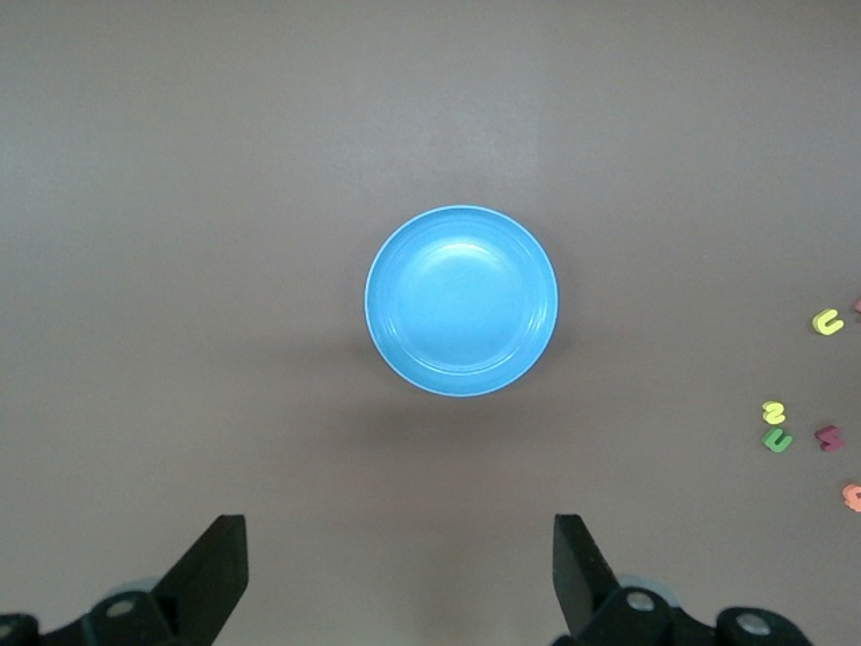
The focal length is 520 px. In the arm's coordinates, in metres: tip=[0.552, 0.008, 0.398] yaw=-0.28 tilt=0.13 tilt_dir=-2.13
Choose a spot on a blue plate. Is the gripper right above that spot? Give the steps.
Blue plate: pixel (462, 302)
Spot straight below the gripper: (438, 308)
Offset right in the picture ≈ 0.025 m
Offset up in the picture ≈ 0.007 m
Picture right, in the arm's axes = (cos(yaw), sin(yaw)) = (cos(-0.28), sin(-0.28)) = (0.961, -0.276)
Picture up, in the arm's axes = (-sin(yaw), cos(yaw)) = (0.276, 0.961)
Move = offset right × picture right + offset up × picture up = 0.025 × (0.961, -0.276) + 0.007 × (0.276, 0.961) = (0.026, 0.000) m
Target = tip + move = (0.552, 0.008) + (0.026, 0.000) = (0.578, 0.008) m
Distance to move = √(0.026² + 0.000²) = 0.026 m
Lined up (within 0.02 m)? 0.026 ≥ 0.02, so no
